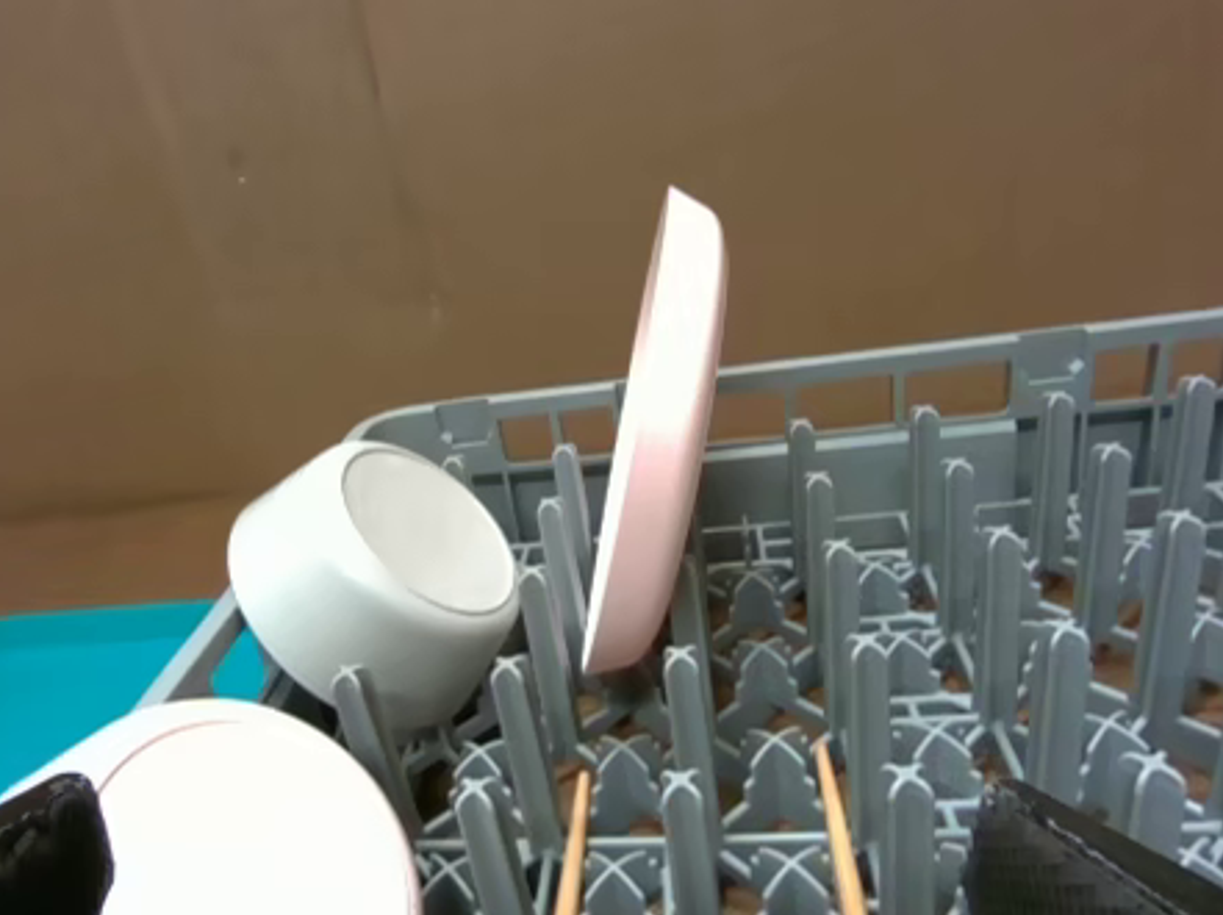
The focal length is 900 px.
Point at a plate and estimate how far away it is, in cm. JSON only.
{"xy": [666, 417], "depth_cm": 26.7}
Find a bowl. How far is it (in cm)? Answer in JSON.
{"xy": [392, 567], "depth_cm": 31.8}
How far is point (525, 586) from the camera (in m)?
0.324
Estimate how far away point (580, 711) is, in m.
0.356
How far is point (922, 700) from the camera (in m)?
0.344
